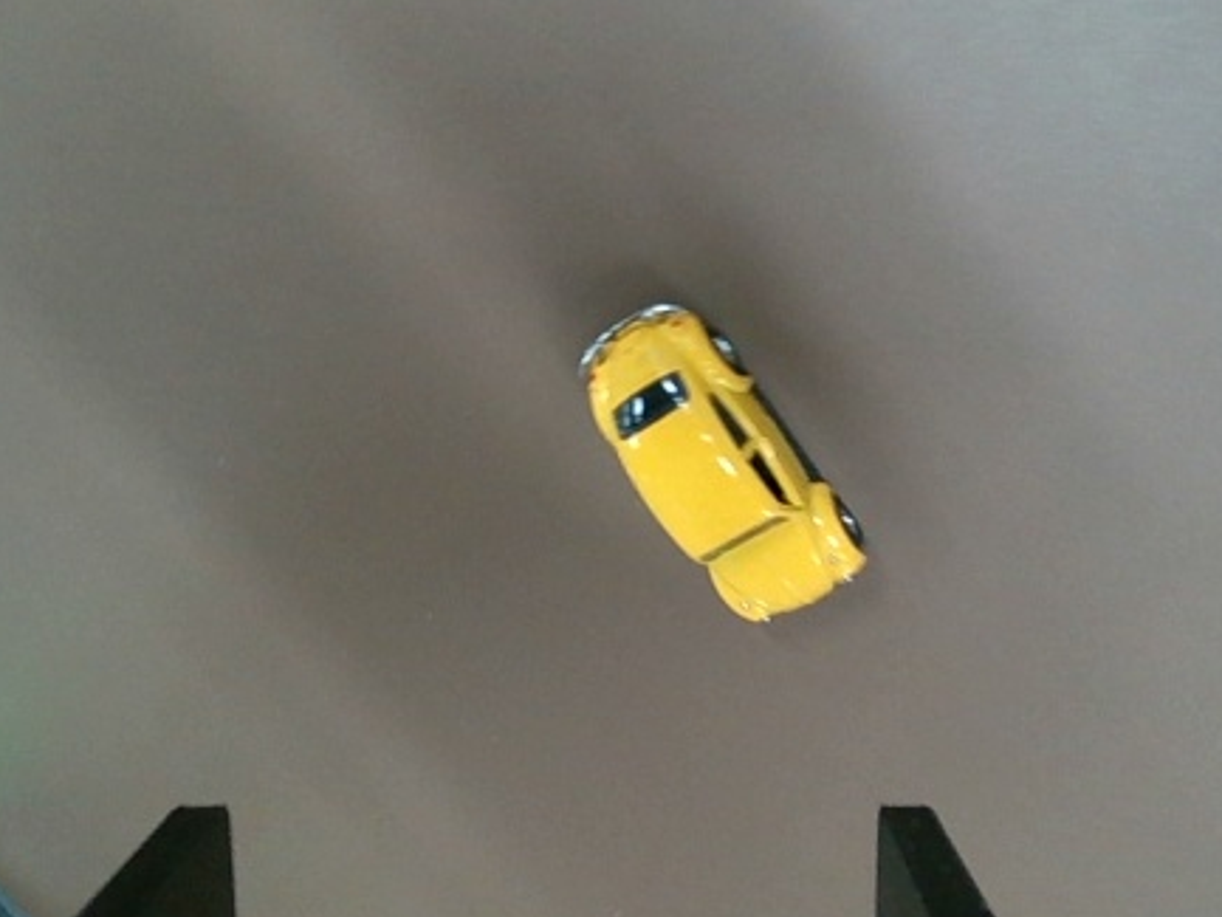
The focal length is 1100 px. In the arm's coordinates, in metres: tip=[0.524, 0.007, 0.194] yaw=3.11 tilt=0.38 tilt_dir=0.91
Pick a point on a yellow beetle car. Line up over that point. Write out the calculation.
Yellow beetle car: at (715, 464)
Spot straight below the gripper: (725, 403)
Offset right in the picture ≈ -0.002 m
Offset up in the picture ≈ -0.015 m
Picture right, in the arm's axes = (cos(yaw), sin(yaw)) = (cos(3.11), sin(3.11)) = (-1.000, 0.032)
Picture up, in the arm's axes = (-sin(yaw), cos(yaw)) = (-0.032, -1.000)
Move = offset right × picture right + offset up × picture up = -0.002 × (-1.000, 0.032) + (-0.015) × (-0.032, -1.000) = (0.002, 0.015) m
Goal = tip + move = (0.524, 0.007) + (0.002, 0.015) = (0.526, 0.022) m
Length of the move = √(0.002² + 0.015²) = 0.015 m
Lined up before the move (within 0.02 m)? 0.015 < 0.02, so yes
